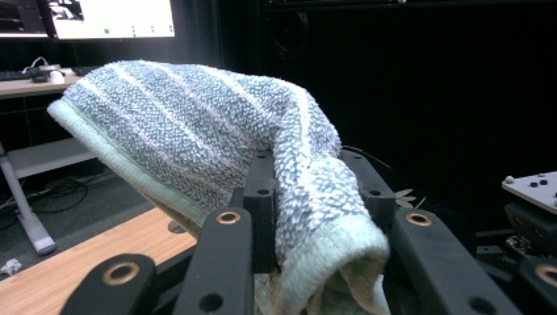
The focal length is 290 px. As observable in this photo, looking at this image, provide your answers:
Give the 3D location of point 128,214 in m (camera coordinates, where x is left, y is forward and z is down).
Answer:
(0.841, 1.583, 0.316)

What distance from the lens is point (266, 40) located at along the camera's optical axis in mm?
1427

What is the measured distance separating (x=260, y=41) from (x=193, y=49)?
2.347 ft

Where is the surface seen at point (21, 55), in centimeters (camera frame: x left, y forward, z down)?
(124.5, 137.2, -49.5)

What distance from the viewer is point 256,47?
1431 mm

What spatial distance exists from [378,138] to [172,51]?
1.39m

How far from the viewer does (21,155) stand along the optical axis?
4.640 ft

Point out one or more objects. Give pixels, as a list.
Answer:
- blue-and-white striped cloth (217, 143)

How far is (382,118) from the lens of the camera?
115.8cm

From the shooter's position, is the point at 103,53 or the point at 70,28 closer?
the point at 70,28

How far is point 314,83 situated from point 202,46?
97.2 cm

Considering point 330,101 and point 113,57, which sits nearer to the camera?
point 330,101

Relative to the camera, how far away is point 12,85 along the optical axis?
1107mm

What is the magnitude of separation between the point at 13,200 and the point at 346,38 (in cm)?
188.5

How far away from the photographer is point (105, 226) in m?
1.48

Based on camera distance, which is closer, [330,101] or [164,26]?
[330,101]

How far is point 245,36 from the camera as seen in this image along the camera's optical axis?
1.48 m

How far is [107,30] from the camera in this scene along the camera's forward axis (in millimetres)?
1474
